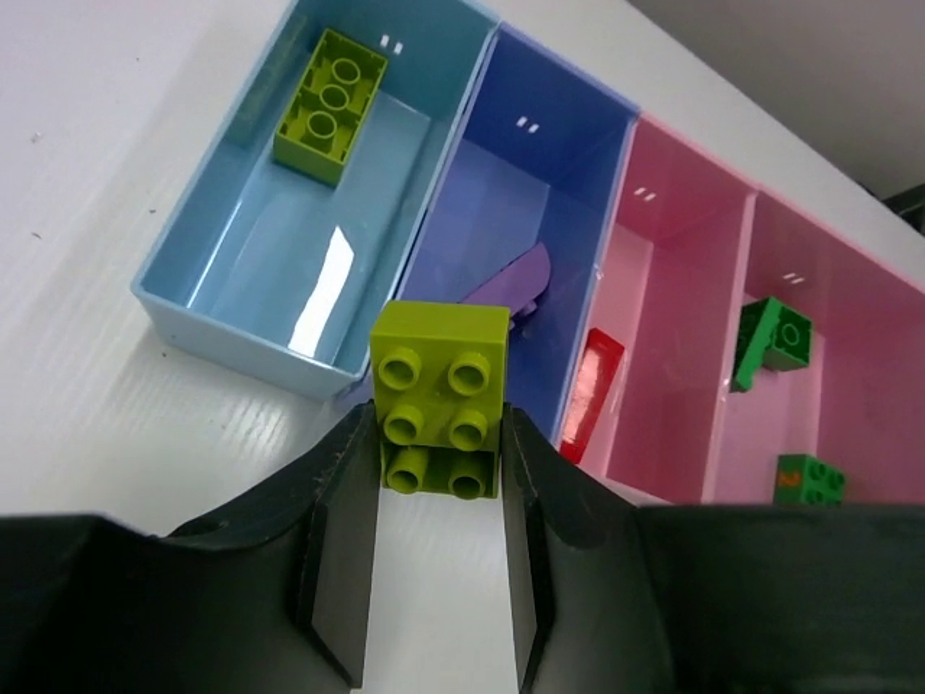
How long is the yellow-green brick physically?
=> 0.048 meters.
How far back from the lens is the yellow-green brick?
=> 0.133 meters.
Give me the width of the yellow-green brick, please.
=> 0.031 meters.
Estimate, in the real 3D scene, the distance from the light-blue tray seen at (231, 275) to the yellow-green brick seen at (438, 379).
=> 0.151 meters.
